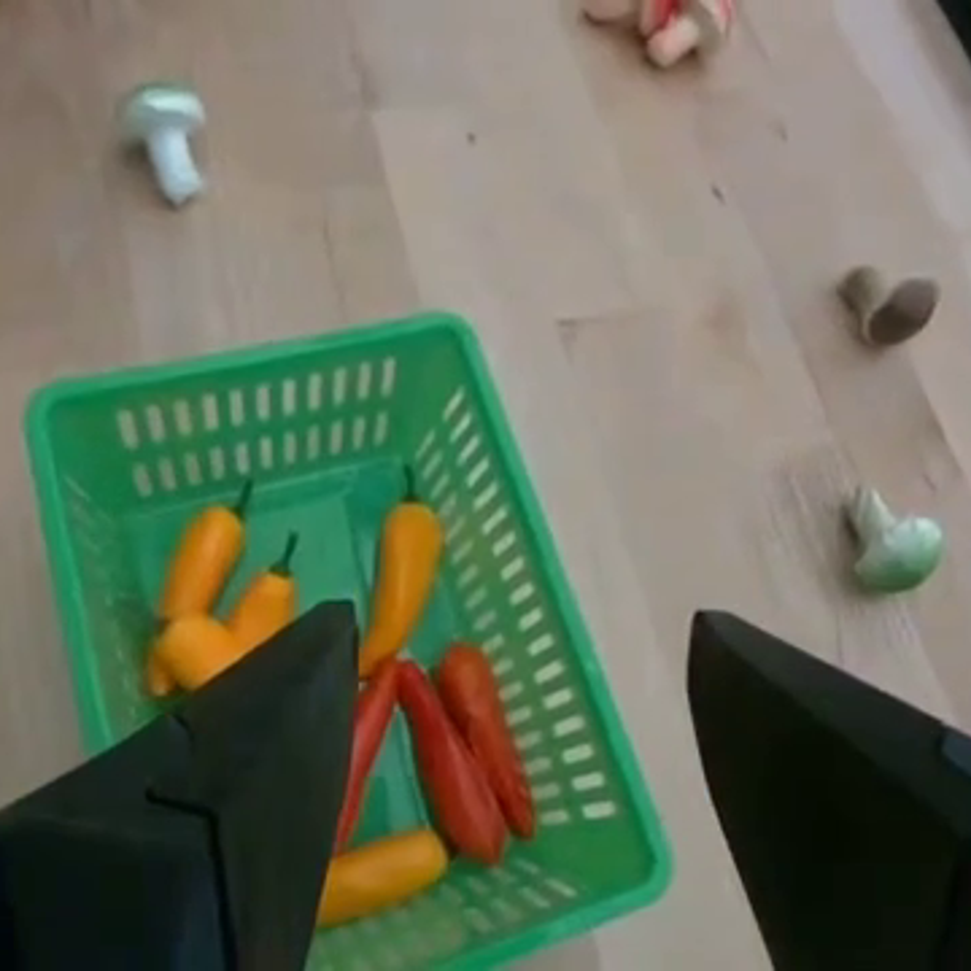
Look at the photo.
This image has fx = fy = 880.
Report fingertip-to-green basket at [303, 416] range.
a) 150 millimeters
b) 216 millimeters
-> a
